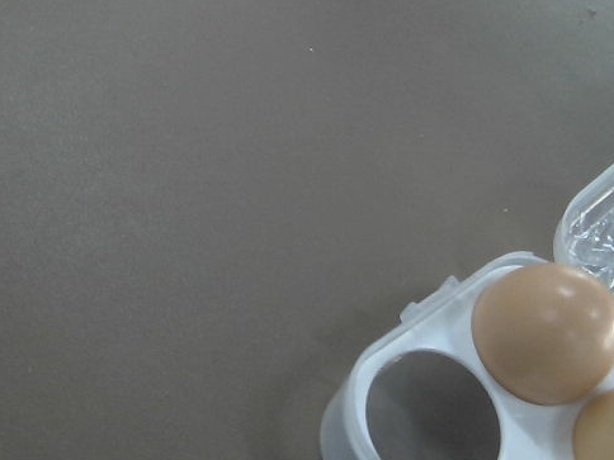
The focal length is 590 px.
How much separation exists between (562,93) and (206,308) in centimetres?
23.3

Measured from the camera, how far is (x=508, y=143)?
283 mm

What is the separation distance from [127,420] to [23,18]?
168mm

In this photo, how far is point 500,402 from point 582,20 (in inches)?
11.38

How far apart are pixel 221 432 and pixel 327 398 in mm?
36

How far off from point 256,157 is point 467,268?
0.312 ft

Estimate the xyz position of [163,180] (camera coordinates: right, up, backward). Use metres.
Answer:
(-0.052, 0.018, -0.219)

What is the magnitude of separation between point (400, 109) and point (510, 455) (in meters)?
0.165

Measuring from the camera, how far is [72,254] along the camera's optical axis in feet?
0.639

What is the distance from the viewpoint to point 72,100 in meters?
0.228

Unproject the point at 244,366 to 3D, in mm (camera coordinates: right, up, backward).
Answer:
(-20, -44, -189)

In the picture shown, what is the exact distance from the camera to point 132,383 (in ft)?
0.582

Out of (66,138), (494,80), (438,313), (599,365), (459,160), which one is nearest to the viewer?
(599,365)

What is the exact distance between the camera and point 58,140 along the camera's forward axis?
0.712 feet

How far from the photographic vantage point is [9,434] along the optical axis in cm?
16.2

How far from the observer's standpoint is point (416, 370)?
0.201 m

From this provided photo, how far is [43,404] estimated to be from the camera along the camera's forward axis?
6.61 inches

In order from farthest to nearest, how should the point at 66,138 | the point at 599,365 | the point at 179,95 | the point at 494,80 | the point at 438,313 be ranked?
the point at 494,80 → the point at 179,95 → the point at 66,138 → the point at 438,313 → the point at 599,365

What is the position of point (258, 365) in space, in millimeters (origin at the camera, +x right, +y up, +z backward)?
(-16, -44, -190)

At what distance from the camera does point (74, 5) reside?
0.836 feet

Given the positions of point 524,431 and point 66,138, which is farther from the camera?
point 66,138

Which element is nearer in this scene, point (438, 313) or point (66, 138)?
point (438, 313)
